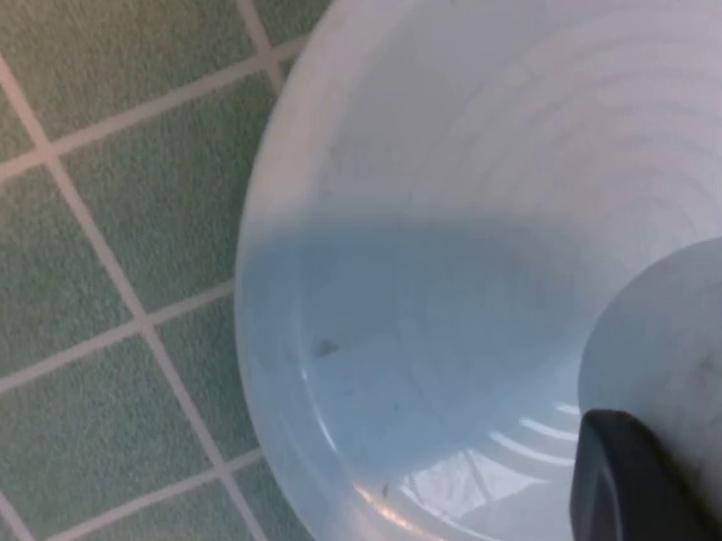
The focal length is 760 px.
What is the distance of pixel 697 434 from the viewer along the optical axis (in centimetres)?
10.4

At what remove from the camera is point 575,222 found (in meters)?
0.170

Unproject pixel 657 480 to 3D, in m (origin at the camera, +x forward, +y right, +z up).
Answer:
(0.092, 0.036, -0.025)

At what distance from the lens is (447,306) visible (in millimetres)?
173

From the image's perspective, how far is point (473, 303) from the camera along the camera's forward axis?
0.569 ft

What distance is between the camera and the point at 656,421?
112mm

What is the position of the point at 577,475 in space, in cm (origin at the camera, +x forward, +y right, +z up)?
(11.8, 3.3, -3.2)

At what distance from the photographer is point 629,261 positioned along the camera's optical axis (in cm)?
17.3

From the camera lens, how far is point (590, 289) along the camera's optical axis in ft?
0.573

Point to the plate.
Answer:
[454,196]

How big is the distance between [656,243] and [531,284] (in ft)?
0.096

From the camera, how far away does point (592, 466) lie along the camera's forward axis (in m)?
0.108

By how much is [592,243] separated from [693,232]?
0.024m
